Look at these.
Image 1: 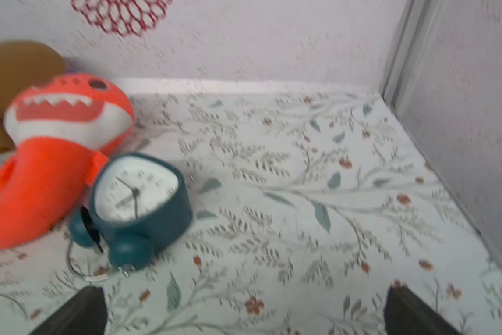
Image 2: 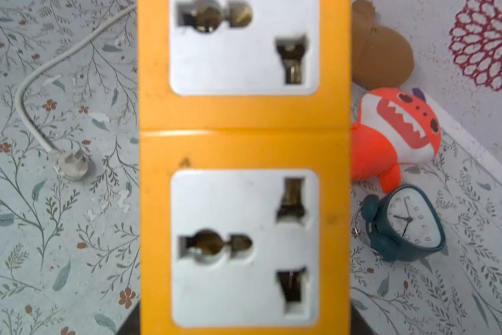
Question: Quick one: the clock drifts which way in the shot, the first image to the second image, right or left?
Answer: right

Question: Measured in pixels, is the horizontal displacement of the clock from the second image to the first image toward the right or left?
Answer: left

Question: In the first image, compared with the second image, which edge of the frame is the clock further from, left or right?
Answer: right

